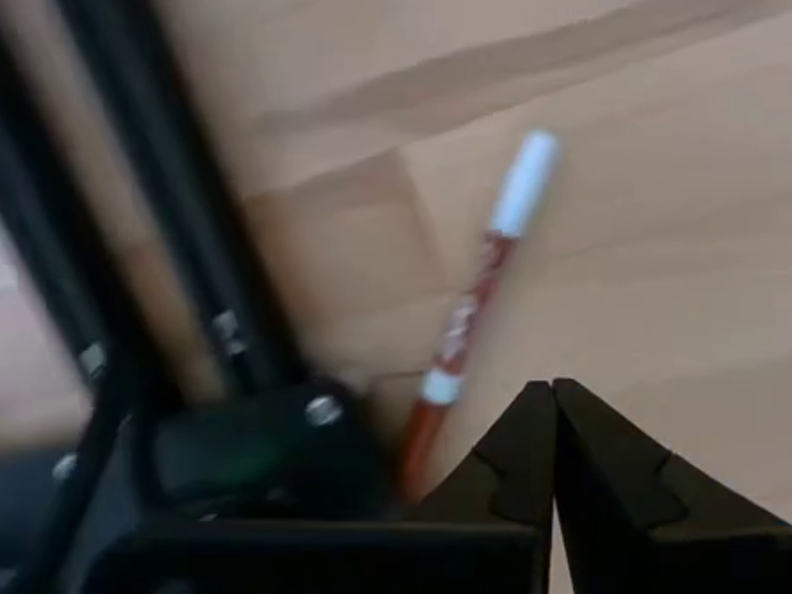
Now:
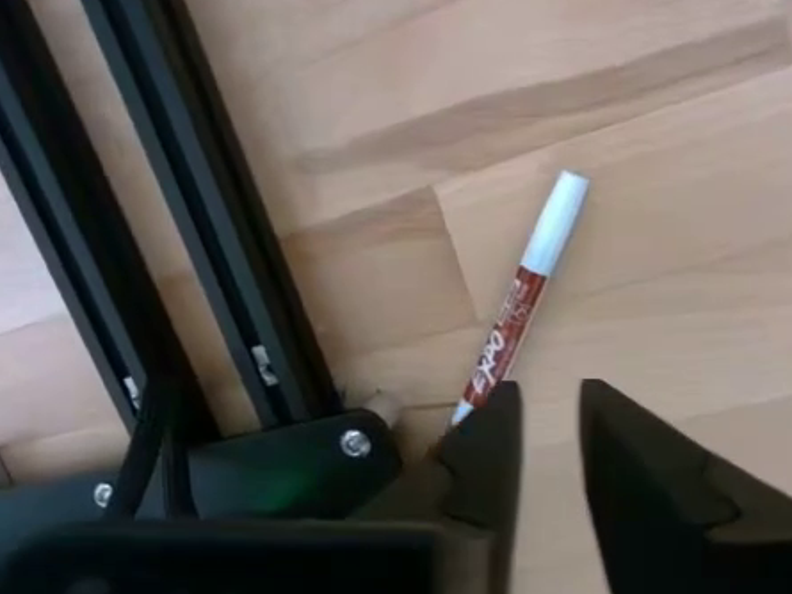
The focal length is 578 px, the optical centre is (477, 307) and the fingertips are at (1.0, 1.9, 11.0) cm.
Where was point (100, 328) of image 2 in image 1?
[58, 300]
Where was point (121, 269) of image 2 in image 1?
[78, 239]
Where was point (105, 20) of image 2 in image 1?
out of view
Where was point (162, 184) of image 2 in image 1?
[124, 148]
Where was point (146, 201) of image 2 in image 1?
[105, 168]
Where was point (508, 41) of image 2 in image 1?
out of view
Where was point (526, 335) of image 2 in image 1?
[497, 299]
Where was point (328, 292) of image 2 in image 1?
[293, 257]
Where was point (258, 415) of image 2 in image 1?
[224, 384]
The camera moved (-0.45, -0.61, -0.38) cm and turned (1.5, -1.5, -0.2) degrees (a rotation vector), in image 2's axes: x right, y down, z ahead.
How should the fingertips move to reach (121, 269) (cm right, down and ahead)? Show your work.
Match in image 1: (78, 239)
Lens distortion: small
Corrected for the turn = (78, 239) rotated by (-1.5, 1.5, 0.2) degrees = (101, 254)
Shift in x = 101 - 121 = -20 px
Pixels from centre = 101 - 477 = -376 px
Depth = (focal length * move right - pixels from centre * move ahead) / shift = (578 * (-0.45) - (-376) * (-0.38)) / (-20) = (-260.1 - 142.88) / (-20) = -402.98 / (-20) = 20.1 cm
Right of the camera = (x - centre x) * depth / focal length = (121 - 477) * 20.1 / 578 = -12.4 cm
Down from the camera = (y - centre y) * depth / focal length = (269 - 307) * 20.1 / 578 = -1.3 cm
Offset = (right, down, depth) - fingertips = (-12.4, -1.3, 20.1) - (1.0, 1.9, 11.0) = (-13.4, -3.2, 9.1) cm
If I closed now, would that point be between the fingertips? no
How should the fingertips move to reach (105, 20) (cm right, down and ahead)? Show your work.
Match in image 1: out of view, so can't triangulate
Depth by eye ≈ 16.6 cm
Right of the camera ≈ -10.8 cm
Down from the camera ≈ -8.4 cm
Offset = (right, down, depth) - fingertips = (-10.8, -8.4, 16.6) - (1.0, 1.9, 11.0) = (-11.8, -10.3, 5.6) cm
If I closed now, would that point be between the fingertips? no
